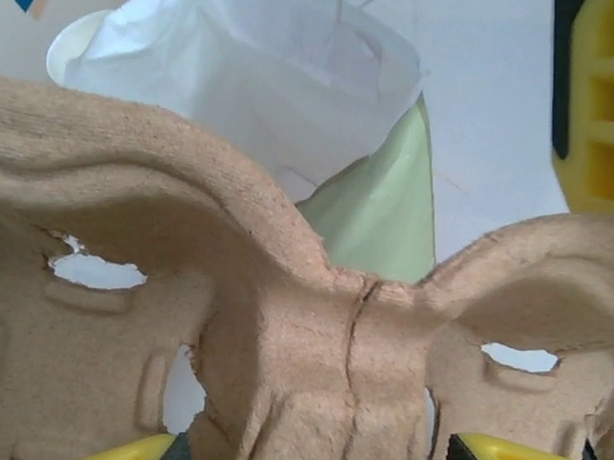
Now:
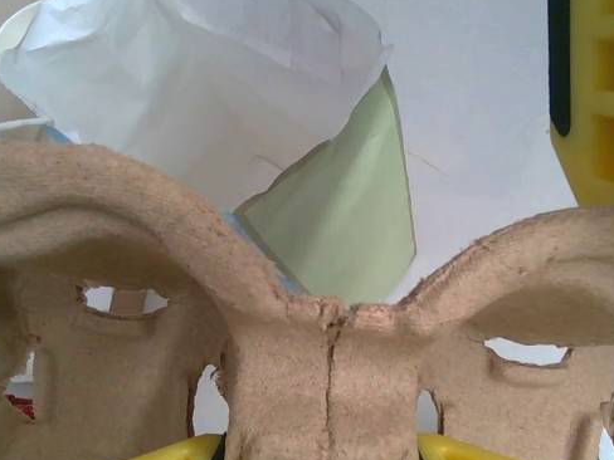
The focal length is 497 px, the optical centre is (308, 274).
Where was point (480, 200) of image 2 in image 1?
[500, 221]
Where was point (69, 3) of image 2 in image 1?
[129, 18]
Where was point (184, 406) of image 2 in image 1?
moved
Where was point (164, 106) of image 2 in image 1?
[205, 116]
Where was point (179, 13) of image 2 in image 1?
[227, 31]
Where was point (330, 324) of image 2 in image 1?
moved
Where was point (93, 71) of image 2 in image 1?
[145, 80]
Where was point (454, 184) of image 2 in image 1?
[476, 204]
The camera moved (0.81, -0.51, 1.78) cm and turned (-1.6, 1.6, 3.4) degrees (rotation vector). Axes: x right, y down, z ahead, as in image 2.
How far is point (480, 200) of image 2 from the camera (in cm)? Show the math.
Same point in image 1: (500, 221)
Lens distortion: small
Corrected for the turn = (500, 221) rotated by (1.6, -1.6, -3.4) degrees = (481, 197)
Parallax in y = 197 − 200 = -3 px, too small to triangulate
Depth by eye ≈ 46.9 cm
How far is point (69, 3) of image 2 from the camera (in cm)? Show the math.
Same point in image 1: (129, 18)
Lens distortion: small
Corrected for the turn = (129, 18) rotated by (1.6, -1.6, -3.4) degrees = (95, 9)
Parallax in x = 95 − 69 = 26 px
Pixels from centre = 95 − 308 = -213 px
Depth = (focal length × move right − pixels from centre × move ahead) ÷ parallax = (497 × 0.81 − (-213) × 1.78) ÷ 26 = (402.57 − (-379.14)) ÷ 26 = 781.71 ÷ 26 = 30.1 cm
